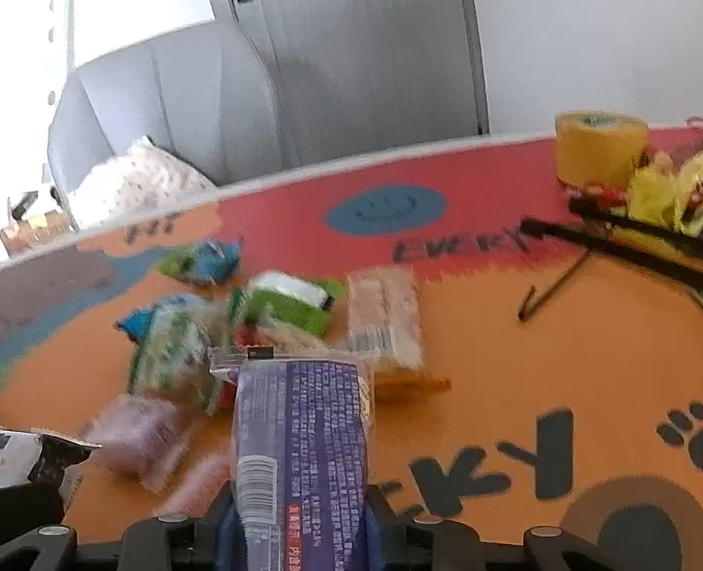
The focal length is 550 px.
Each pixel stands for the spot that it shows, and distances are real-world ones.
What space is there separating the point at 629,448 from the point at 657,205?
0.648 feet

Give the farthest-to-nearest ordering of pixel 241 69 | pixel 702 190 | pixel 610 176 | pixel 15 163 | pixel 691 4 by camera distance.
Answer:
pixel 15 163, pixel 241 69, pixel 691 4, pixel 610 176, pixel 702 190

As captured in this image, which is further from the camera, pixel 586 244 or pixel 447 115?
pixel 447 115

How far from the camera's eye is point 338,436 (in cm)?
13.7

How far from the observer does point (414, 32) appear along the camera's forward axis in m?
1.82

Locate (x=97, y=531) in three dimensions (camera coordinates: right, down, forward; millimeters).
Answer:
(-116, 111, 214)

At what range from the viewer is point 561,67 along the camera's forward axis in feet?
4.14

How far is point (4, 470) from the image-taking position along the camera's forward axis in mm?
159

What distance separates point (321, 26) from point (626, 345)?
180.1 cm

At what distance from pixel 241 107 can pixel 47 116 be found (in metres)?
1.18

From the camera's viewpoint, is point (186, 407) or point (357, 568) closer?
point (357, 568)

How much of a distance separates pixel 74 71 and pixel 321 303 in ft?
3.27

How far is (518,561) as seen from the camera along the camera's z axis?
0.08 meters

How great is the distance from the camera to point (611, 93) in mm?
1054

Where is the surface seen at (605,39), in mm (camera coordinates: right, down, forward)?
(545, -540, 1003)

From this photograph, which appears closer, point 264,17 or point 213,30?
point 213,30

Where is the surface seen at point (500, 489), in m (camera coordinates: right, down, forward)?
(0.062, 0.080, 0.206)

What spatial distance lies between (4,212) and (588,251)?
1907mm

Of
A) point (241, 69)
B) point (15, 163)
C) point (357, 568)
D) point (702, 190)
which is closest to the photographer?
point (357, 568)

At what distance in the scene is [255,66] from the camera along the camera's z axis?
37.24 inches

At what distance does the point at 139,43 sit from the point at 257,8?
834mm

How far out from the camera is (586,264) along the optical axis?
32.9 cm

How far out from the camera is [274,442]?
5.33 inches
